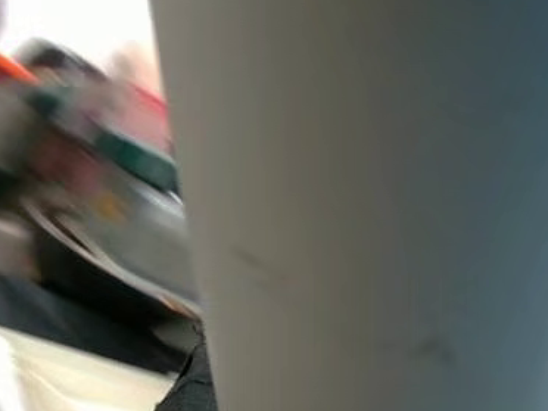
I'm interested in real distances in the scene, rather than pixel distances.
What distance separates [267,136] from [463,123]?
0.056ft

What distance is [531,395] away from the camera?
6.0 centimetres

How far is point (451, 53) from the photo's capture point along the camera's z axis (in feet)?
0.165

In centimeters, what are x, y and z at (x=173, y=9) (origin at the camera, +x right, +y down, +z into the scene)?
(-0.9, -1.8, 5.8)

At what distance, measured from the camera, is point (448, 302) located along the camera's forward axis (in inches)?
2.24

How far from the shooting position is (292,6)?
0.171 feet

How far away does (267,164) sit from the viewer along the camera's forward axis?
5.5 cm

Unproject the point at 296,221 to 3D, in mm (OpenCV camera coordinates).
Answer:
(2, 2, 55)

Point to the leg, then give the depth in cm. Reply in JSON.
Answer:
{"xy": [417, 193], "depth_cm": 5.3}

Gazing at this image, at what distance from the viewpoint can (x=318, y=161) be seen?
0.053m

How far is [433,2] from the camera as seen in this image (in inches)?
1.95

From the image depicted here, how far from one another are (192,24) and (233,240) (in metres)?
0.020

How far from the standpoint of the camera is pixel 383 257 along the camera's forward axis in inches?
2.14
